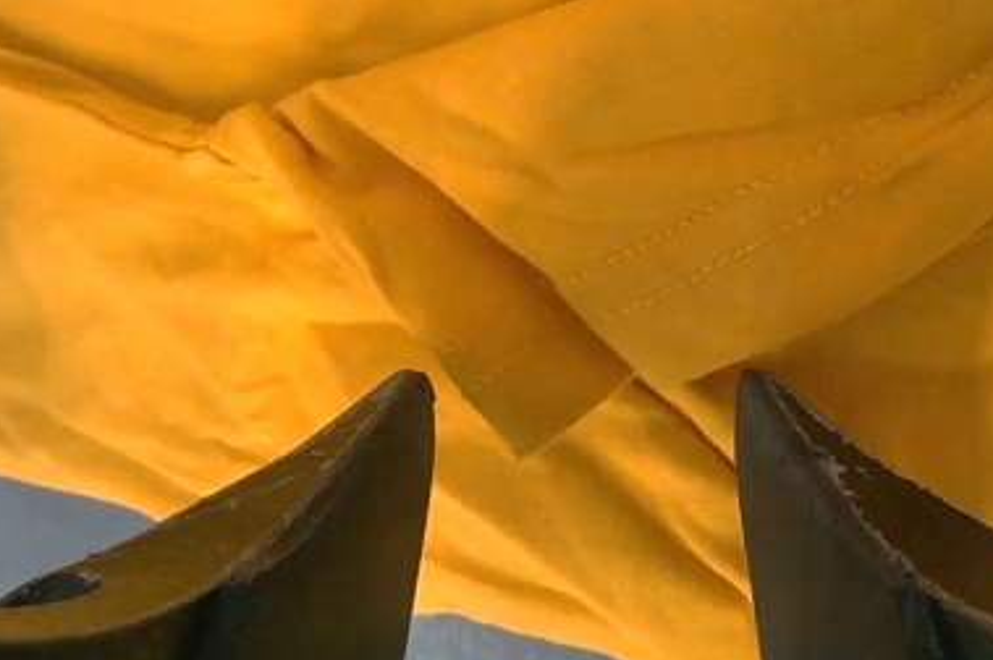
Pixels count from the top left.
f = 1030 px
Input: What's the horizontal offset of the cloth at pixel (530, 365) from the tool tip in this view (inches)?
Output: 0.3 inches to the left to line up with the cloth at pixel (530, 365).
